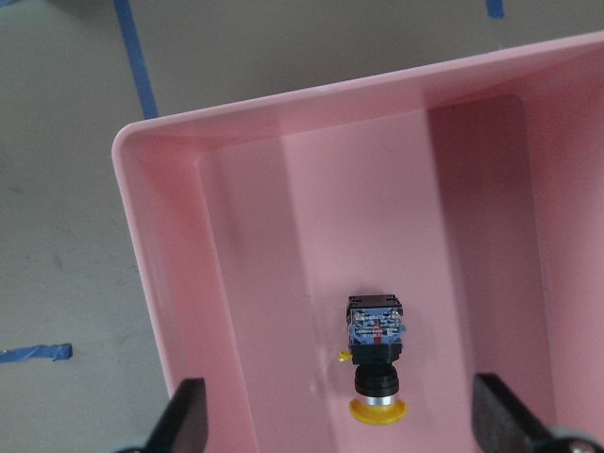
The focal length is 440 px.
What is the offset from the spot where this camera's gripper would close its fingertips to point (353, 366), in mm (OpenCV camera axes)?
(24, 41, 152)

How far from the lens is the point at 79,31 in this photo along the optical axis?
0.947 feet

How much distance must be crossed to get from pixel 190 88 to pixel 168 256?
0.411 ft

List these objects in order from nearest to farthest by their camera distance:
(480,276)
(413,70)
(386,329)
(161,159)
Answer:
1. (413,70)
2. (161,159)
3. (386,329)
4. (480,276)

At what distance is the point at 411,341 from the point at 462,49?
199 millimetres

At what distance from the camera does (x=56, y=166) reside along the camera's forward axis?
0.991 ft

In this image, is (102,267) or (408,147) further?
(102,267)

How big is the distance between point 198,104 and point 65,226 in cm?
12.8

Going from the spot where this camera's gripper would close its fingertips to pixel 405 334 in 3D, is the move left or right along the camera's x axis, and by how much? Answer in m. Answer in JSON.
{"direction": "right", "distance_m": 0.060}

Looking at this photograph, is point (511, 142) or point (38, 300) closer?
point (511, 142)

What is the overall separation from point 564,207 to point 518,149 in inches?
1.88

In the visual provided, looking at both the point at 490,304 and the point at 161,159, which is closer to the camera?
the point at 161,159

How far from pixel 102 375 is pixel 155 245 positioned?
0.164 metres

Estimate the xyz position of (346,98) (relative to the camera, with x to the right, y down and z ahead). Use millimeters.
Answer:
(21, -62, 208)

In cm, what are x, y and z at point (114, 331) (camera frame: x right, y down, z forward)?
(-13.7, 7.5, 31.8)

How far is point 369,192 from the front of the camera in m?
0.295

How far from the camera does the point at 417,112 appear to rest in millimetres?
287

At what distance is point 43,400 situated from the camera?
328mm

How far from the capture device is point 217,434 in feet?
0.851

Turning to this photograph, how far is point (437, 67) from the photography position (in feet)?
0.617

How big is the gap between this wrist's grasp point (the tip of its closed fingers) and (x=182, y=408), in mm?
59

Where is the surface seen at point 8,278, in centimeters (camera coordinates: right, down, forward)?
(-21.3, 3.7, 31.5)

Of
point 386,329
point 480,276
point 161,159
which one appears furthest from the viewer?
point 480,276

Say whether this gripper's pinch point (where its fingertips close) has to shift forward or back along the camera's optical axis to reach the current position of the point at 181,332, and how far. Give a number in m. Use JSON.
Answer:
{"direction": "forward", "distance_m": 0.069}

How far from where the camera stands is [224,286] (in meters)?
0.307

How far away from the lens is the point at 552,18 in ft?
0.910

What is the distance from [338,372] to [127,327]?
155 millimetres
